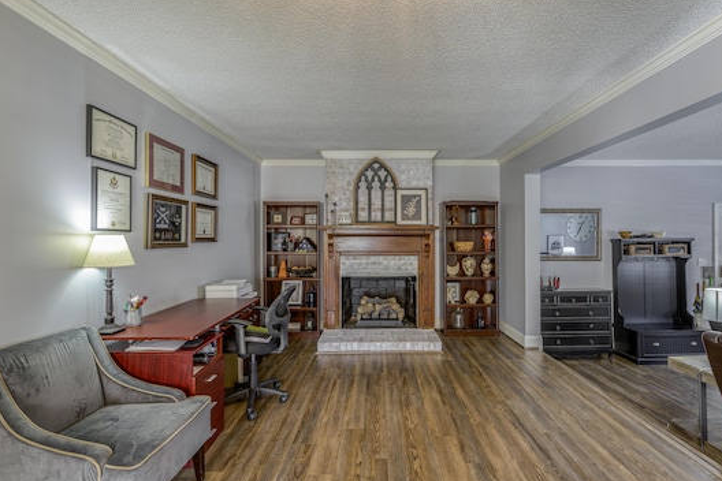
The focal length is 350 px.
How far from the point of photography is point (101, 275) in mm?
2409

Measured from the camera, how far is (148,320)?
2.69 metres

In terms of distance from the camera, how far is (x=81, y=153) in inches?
89.0

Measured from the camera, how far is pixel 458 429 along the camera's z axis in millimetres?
2533

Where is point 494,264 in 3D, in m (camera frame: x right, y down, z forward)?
(2.02, 0.36, 5.17)

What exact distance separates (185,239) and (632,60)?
386 centimetres

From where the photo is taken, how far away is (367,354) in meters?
4.32

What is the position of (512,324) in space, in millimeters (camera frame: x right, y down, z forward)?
(2146, 1186, 4843)

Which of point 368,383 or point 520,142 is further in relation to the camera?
point 520,142

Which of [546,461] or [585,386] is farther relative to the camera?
[585,386]

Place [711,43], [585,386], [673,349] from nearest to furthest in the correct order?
[711,43] < [585,386] < [673,349]

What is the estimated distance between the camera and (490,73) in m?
2.49

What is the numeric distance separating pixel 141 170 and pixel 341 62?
1.74m

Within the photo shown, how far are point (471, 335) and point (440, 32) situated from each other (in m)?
4.14

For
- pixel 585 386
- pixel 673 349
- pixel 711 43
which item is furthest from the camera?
pixel 673 349

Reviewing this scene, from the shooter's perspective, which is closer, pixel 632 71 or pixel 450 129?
pixel 632 71

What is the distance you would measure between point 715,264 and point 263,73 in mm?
6428

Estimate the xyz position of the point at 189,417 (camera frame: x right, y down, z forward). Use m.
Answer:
(-0.88, 0.92, 1.89)

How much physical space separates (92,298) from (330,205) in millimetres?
3045

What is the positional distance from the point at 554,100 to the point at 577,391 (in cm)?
263

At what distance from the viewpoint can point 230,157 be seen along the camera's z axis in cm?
448

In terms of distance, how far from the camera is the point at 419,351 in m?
4.34

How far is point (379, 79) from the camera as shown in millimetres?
2662
